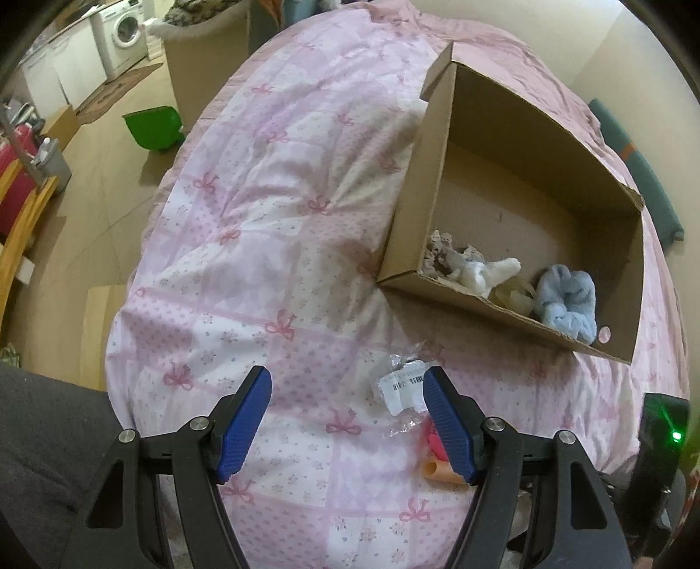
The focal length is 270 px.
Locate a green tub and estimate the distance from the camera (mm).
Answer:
(153, 127), 643 mm

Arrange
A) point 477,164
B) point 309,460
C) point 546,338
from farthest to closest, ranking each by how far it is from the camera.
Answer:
point 477,164 > point 546,338 > point 309,460

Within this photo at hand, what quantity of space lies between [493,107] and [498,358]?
9.06 inches

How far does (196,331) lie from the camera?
0.172 m

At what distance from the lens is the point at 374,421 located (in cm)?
18.3

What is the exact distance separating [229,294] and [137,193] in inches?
37.36

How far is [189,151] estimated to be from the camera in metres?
0.211

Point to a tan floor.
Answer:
(109, 184)

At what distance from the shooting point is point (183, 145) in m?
0.216

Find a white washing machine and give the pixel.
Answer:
(124,32)

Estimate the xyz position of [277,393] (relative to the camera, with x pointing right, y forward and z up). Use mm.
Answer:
(-49, 179, -68)

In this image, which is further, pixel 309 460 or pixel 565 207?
pixel 565 207

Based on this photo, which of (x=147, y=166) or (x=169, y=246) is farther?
(x=147, y=166)

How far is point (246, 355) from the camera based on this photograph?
0.597 feet

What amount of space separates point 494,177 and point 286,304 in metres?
0.255

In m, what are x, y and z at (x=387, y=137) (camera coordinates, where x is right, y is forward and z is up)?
(0.049, 0.279, 0.191)

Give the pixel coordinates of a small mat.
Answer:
[117, 89]

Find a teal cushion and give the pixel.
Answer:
(647, 174)

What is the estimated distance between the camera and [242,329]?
18.6 centimetres

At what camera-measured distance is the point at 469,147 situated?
0.238 meters

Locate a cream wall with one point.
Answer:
[634,47]

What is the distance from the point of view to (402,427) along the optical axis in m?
0.185

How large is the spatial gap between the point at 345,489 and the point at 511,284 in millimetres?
240
